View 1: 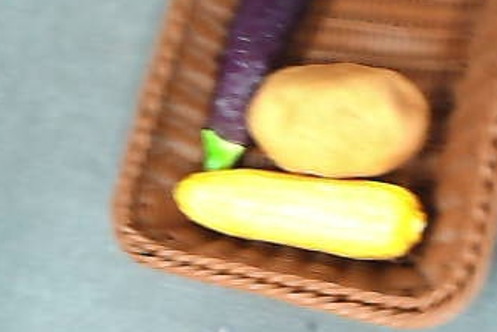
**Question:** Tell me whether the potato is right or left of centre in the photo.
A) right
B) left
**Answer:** A

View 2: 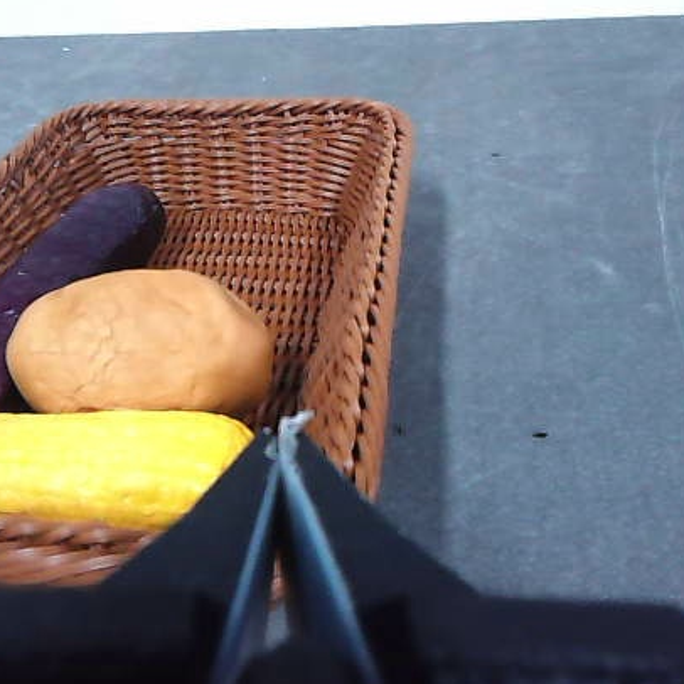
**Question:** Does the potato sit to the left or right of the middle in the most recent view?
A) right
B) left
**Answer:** B

